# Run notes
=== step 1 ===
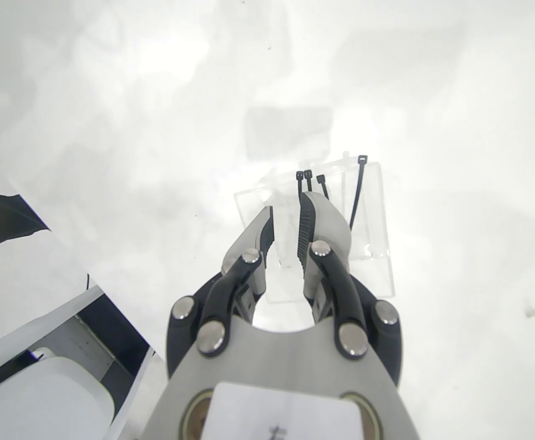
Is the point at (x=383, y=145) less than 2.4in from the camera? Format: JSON {"estimate": false}
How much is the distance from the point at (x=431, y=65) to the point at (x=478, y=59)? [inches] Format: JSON {"estimate_in": 1.0}
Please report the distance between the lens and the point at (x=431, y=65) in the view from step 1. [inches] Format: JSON {"estimate_in": 4.7}
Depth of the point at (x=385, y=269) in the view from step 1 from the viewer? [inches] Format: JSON {"estimate_in": 6.5}
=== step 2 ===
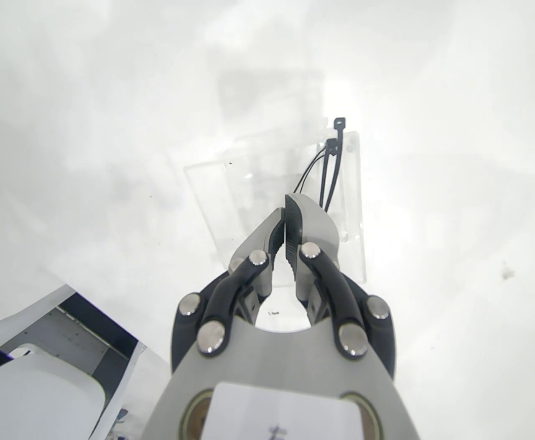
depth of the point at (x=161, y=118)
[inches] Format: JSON {"estimate_in": 5.3}
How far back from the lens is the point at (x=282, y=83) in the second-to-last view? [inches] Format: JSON {"estimate_in": 5.4}
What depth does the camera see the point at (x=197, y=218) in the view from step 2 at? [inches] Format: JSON {"estimate_in": 6.5}
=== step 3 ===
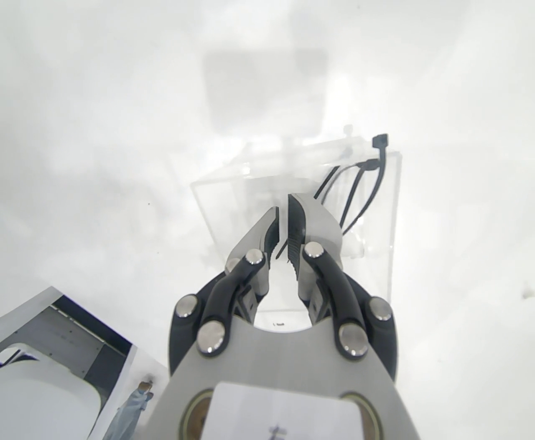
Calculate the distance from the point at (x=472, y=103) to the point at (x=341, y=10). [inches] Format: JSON {"estimate_in": 3.2}
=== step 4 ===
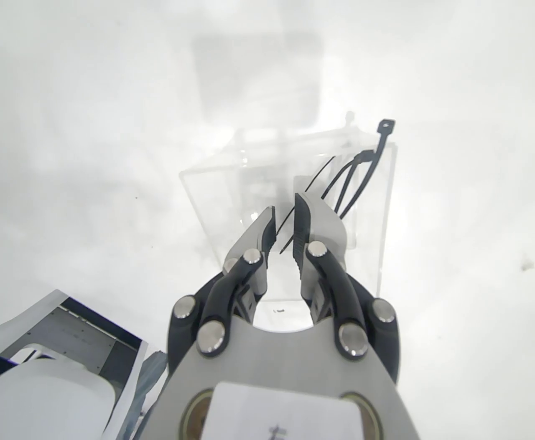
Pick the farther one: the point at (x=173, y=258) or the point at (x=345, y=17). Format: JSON {"estimate": "point at (x=173, y=258)"}
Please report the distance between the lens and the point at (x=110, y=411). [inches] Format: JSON {"estimate_in": 10.5}
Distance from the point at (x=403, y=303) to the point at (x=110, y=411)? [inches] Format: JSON {"estimate_in": 17.0}
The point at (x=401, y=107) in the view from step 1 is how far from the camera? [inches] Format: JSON {"estimate_in": 5.0}
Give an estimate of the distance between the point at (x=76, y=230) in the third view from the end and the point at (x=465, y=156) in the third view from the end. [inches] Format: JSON {"estimate_in": 13.3}
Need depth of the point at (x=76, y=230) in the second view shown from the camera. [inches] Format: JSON {"estimate_in": 7.3}
